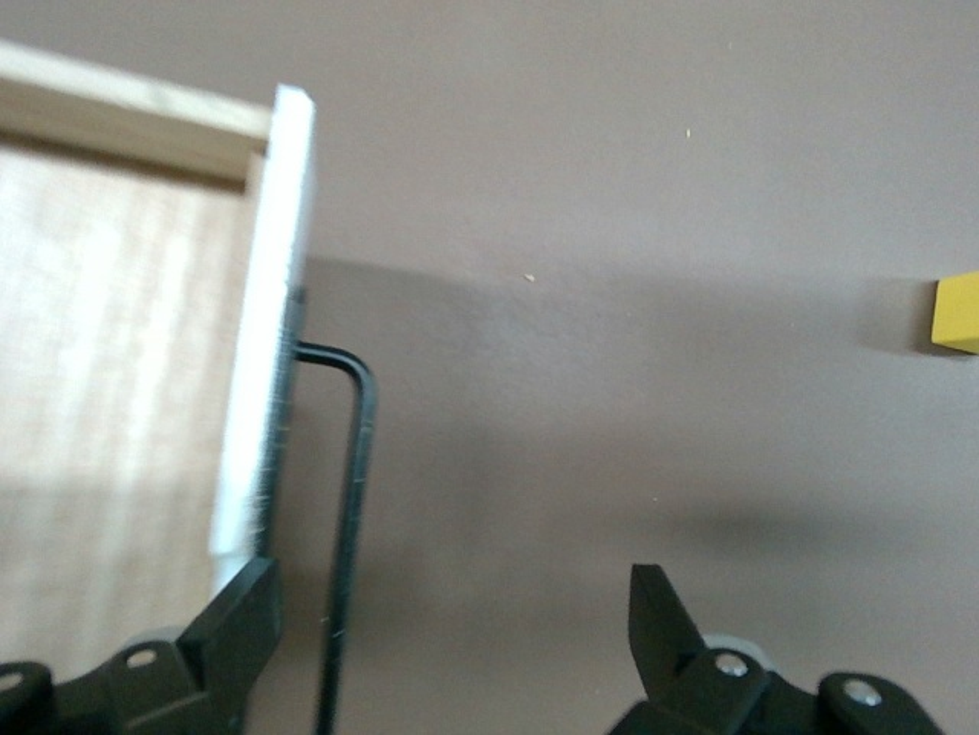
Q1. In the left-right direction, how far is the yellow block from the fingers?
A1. right by 34.2 centimetres

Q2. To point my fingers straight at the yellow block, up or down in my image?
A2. up

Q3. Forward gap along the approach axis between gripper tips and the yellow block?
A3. 26.7 centimetres

